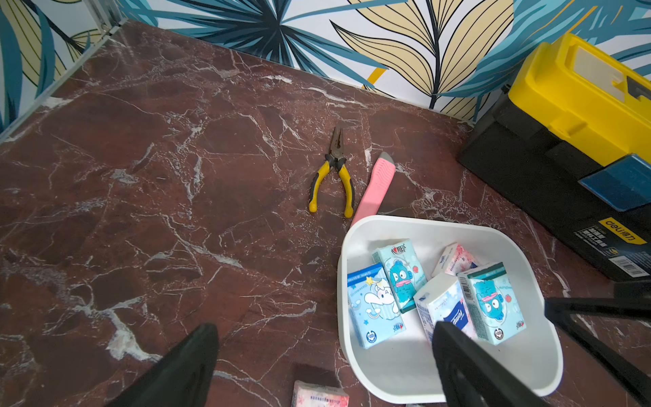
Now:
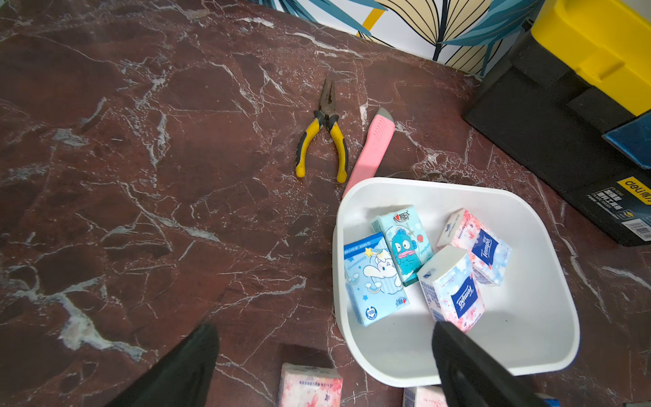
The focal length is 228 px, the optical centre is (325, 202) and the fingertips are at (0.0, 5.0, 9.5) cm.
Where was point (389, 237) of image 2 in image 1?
[388, 267]
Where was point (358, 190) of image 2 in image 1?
[360, 226]
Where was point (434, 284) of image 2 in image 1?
[428, 306]
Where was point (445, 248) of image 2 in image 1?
[438, 275]
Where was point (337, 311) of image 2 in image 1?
[341, 333]
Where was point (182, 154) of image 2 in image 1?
[213, 191]
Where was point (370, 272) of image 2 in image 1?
[370, 299]
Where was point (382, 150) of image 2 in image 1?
[384, 189]
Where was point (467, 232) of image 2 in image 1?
[459, 265]
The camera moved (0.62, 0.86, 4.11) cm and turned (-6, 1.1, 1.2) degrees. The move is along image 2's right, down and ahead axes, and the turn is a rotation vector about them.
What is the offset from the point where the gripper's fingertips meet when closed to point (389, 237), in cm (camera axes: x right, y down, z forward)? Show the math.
Same point in image 1: (388, 267)
Lens distortion: small
With the camera's turn undone = (388, 267) rotated by (6, -1.1, -1.2) degrees = (383, 240)
Shift in x = 383 - 389 = -6 px, too small to triangulate
Estimated depth ≈ 24.4 cm
Right of the camera ≈ 6.9 cm
Down from the camera ≈ 3.5 cm
Offset = (right, down, depth) - fingertips = (6.9, 3.5, 24.4) - (0.0, 5.0, 9.5) = (6.9, -1.5, 14.9) cm
Between the fingers? no
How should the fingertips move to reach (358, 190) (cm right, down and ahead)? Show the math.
Same point in image 1: (360, 226)
Lens distortion: small, but non-square pixels can throw off triangulation
Estimated depth ≈ 22.2 cm
Right of the camera = (x - centre x) * depth / focal length = (358 - 325) * 22.2 / 228 = 3.2 cm
Down from the camera = (y - centre y) * depth / focal length = (190 - 202) * 22.2 / 228 = -1.2 cm
Offset = (right, down, depth) - fingertips = (3.2, -1.2, 22.2) - (0.0, 5.0, 9.5) = (3.2, -6.2, 12.7) cm
Between the fingers? no
